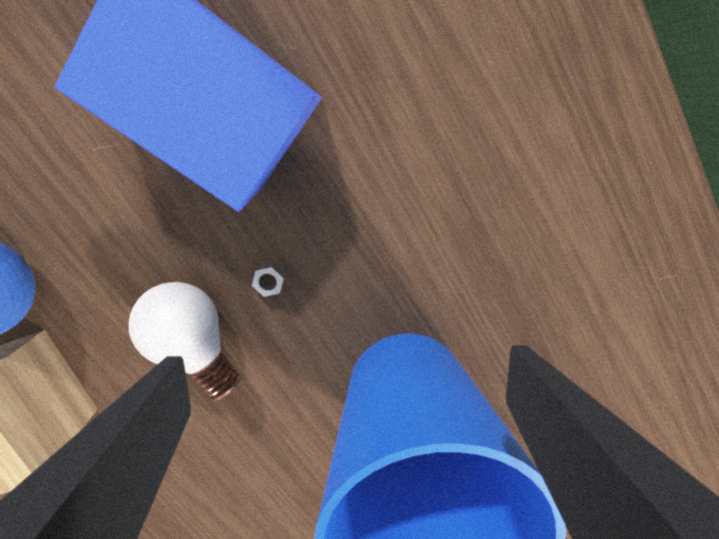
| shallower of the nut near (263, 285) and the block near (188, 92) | The block |
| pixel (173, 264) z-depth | 21.3 cm |
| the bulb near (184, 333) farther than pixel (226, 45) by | 4.2 cm |
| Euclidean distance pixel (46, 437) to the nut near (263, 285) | 11.3 cm |
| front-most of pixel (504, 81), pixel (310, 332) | Pixel (504, 81) |
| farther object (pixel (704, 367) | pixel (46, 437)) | Pixel (704, 367) |
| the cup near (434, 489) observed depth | 20.9 cm |
